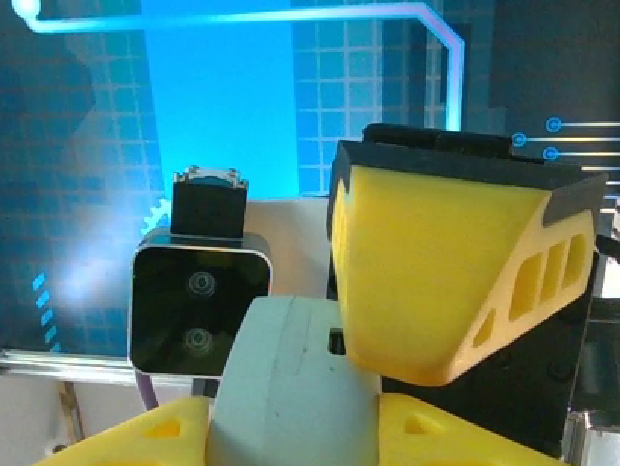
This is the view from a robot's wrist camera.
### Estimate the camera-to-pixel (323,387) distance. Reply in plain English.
Depth: 8.8 centimetres.

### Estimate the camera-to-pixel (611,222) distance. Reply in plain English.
Depth: 76.2 centimetres.

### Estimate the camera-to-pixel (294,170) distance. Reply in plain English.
Depth: 78.9 centimetres.

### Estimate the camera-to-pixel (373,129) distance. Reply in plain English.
Depth: 16.9 centimetres.

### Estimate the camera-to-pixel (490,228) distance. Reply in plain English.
Depth: 9.2 centimetres.

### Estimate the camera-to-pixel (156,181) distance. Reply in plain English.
Depth: 82.3 centimetres.

